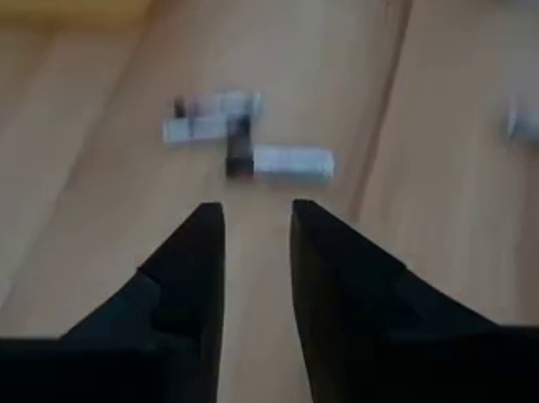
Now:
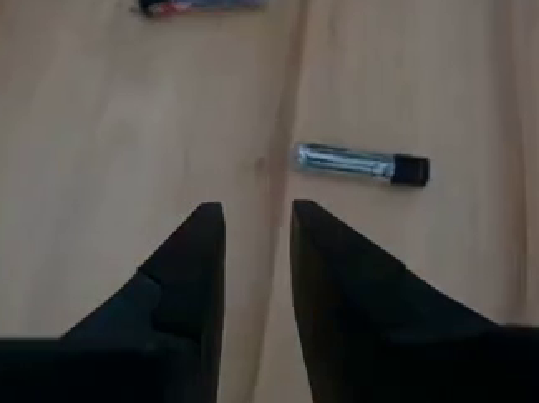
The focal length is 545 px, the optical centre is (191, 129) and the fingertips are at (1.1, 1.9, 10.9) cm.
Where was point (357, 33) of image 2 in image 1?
[403, 218]
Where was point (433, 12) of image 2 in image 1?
[470, 208]
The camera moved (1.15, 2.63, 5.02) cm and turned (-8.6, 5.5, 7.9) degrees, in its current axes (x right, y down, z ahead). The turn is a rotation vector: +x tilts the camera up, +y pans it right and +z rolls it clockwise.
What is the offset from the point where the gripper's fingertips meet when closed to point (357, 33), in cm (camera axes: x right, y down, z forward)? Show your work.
Match in image 1: (403, 218)
Lens distortion: small
Without the rotation = (403, 218) rotated by (8.6, -5.5, -7.9) degrees = (347, 109)
Shift in y = 109 − 33 = 76 px
Pixels from centre = 109 − 129 = -20 px
Depth = (focal length × move down − pixels from centre × move ahead) / shift = (545 × 2.63 − (-20) × 5.02) / 76 = (1433.35 − (-100.4)) / 76 = 1533.75 / 76 = 20.2 cm
Right of the camera = (x − centre x) × depth / focal length = (357 − 191) × 20.2 / 545 = 6.2 cm
Down from the camera = (y − centre y) × depth / focal length = (33 − 129) × 20.2 / 545 = -3.6 cm
From the fingertips = (right, down, depth) − fingertips = (6.2, -3.6, 20.2) − (1.1, 1.9, 10.9) = (5.1, -5.5, 9.3) cm
Between the fingers? no
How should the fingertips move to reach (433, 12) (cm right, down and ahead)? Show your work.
Match in image 1: (470, 208)
Lens distortion: small
Without the rotation = (470, 208) rotated by (8.6, -5.5, -7.9) degrees = (408, 91)
Shift in y = 91 − 12 = 79 px
Pixels from centre = 91 − 129 = -38 px
Depth = (focal length × move down − pixels from centre × move ahead) / shift = (545 × 2.63 − (-38) × 5.02) / 79 = (1433.35 − (-190.76)) / 79 = 1624.11 / 79 = 20.6 cm
Right of the camera = (x − centre x) × depth / focal length = (433 − 191) × 20.6 / 545 = 9.1 cm
Down from the camera = (y − centre y) × depth / focal length = (12 − 129) × 20.6 / 545 = -4.4 cm
From the fingertips = (right, down, depth) − fingertips = (9.1, -4.4, 20.6) − (1.1, 1.9, 10.9) = (8.0, -6.3, 9.7) cm
Between the fingers? no
